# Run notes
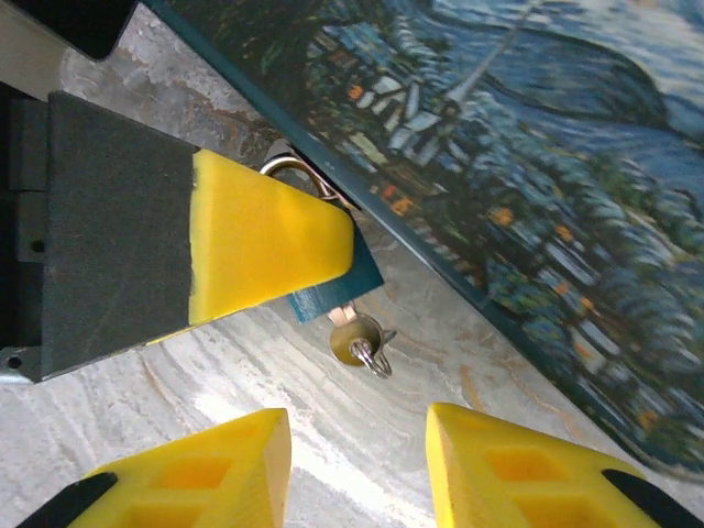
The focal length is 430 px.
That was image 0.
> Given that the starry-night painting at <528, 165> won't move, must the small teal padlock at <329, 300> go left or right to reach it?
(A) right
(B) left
(A) right
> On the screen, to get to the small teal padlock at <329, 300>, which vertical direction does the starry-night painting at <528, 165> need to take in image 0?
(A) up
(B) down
(B) down
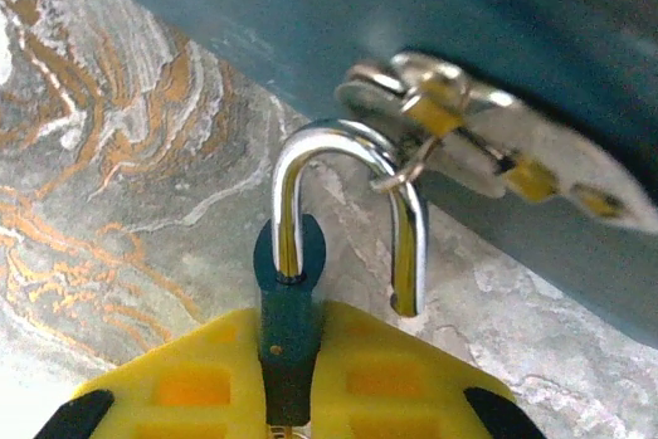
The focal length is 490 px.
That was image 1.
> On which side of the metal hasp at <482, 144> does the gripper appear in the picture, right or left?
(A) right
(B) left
(B) left
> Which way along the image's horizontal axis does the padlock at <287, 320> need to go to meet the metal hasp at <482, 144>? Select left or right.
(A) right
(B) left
(A) right
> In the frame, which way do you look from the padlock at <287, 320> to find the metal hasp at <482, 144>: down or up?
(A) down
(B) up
(B) up
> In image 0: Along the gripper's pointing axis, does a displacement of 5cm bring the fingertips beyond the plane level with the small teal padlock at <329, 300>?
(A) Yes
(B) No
(A) Yes
